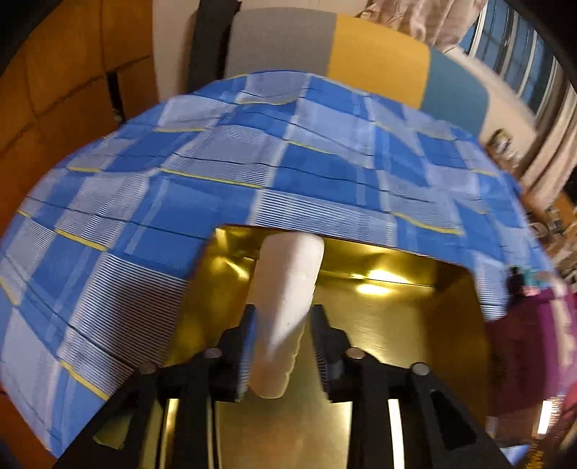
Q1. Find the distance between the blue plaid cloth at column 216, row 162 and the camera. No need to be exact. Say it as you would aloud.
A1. three hundred eleven millimetres

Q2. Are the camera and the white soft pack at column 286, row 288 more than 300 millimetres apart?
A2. no

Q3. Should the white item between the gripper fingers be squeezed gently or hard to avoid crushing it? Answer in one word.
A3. Gently

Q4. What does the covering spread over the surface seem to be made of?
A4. It seems to be made of woven fabric.

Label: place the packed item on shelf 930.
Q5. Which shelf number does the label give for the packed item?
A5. The label gives shelf 930.

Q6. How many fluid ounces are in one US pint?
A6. 16 fluid ounces

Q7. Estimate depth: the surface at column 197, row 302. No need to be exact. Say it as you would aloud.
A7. one hundred fifty-six millimetres

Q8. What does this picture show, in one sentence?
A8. Black gripper fingers are closing around a white item over a shiny gold box that sits on a blue plaid cloth.

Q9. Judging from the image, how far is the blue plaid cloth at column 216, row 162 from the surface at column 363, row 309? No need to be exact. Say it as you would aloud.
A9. two hundred eighty-seven millimetres

